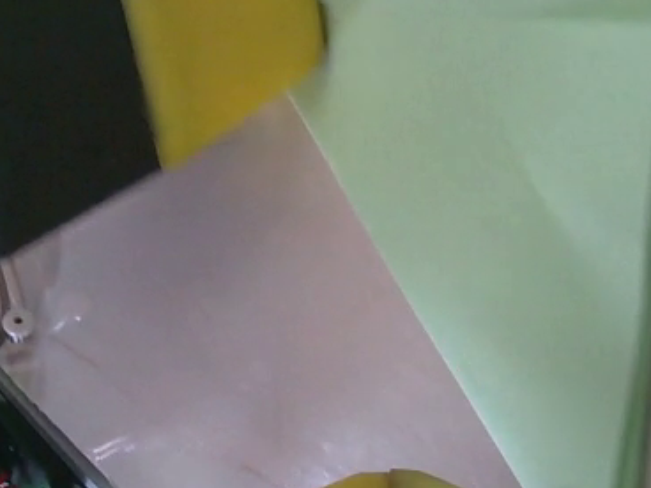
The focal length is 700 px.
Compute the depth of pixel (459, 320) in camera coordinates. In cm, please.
12.5 cm

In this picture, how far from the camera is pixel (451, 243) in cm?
12.3 cm

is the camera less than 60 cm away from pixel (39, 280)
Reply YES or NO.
YES

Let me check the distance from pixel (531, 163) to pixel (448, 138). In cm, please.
1.7 cm

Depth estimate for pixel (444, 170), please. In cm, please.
12.0 cm

